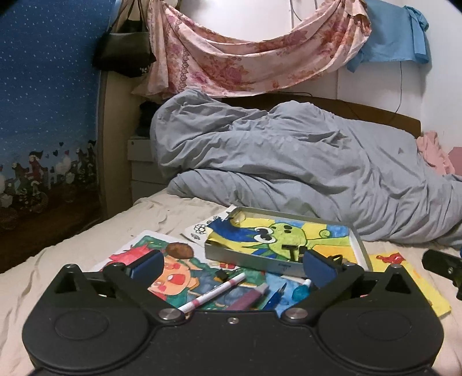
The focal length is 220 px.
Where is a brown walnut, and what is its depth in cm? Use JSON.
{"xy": [180, 250], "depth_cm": 45.2}
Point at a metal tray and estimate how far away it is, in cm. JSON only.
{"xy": [245, 257], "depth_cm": 40.7}
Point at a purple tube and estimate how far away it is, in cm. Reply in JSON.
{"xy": [250, 296], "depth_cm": 31.6}
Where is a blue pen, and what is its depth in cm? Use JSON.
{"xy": [276, 295], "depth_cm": 33.1}
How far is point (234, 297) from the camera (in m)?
0.333
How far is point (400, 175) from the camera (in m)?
0.562
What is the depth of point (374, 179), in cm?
60.8
